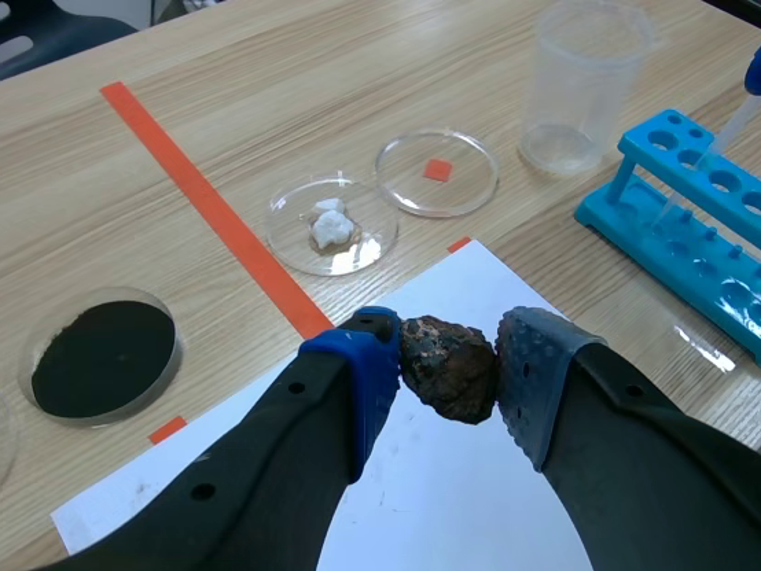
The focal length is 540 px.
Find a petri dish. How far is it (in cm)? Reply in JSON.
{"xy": [103, 357], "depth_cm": 31.9}
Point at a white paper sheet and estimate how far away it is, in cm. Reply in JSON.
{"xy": [481, 551], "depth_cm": 26.8}
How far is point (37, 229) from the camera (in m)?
0.376
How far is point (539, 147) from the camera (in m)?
0.408
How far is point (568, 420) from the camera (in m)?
0.115
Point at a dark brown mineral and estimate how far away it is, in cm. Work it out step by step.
Pixel: (443, 360)
Opposite edges: (401, 369), (497, 369)
Size in pixels = 497 - 401 = 96 px
Physical size ≈ 2.6 cm
Depth = focal length * physical size / size in pixels = 540 * 2.6 / 96 = 14.6 cm
